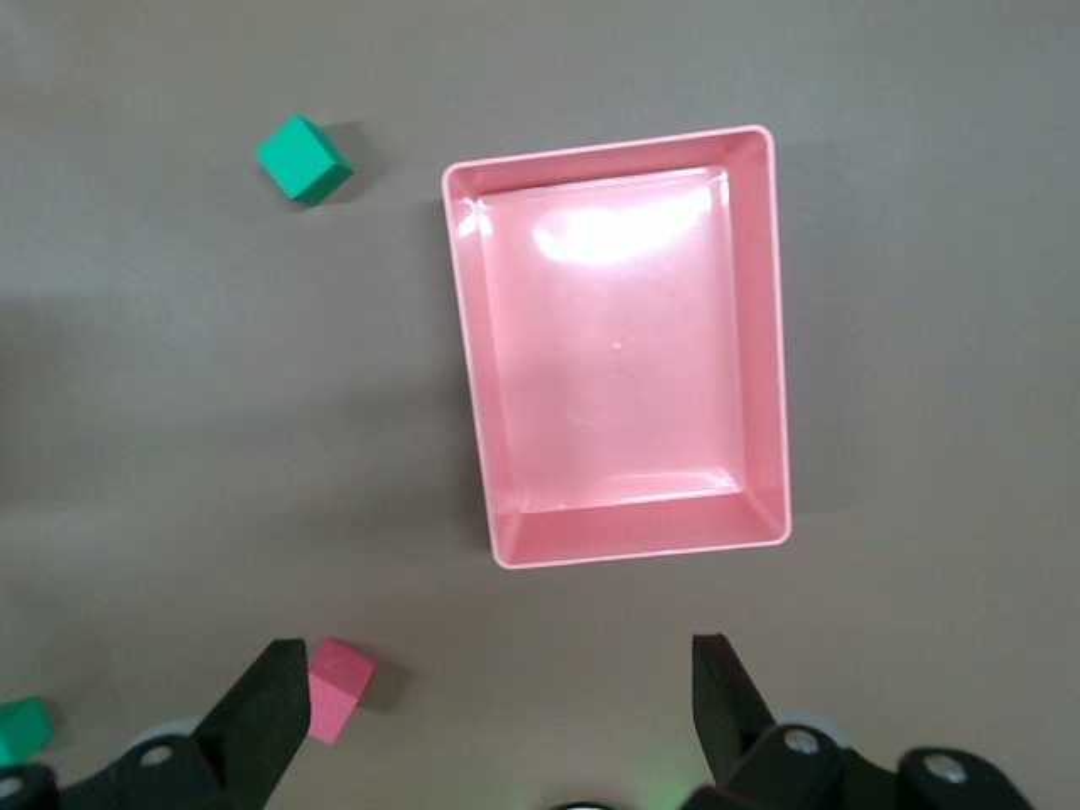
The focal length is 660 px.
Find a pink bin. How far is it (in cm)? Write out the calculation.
Position in the image: (768, 338)
Opposite edges: (468, 372), (781, 333)
Size in the image = √((781 − 468)² + (372 − 333)²) = 315 px
Real size ≈ 24.3 cm
Depth = focal length × real size / size in the image = 660 × 24.3 / 315 = 50.9 cm
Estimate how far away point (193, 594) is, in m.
0.668
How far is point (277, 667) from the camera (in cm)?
13.4
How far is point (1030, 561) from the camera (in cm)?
62.2
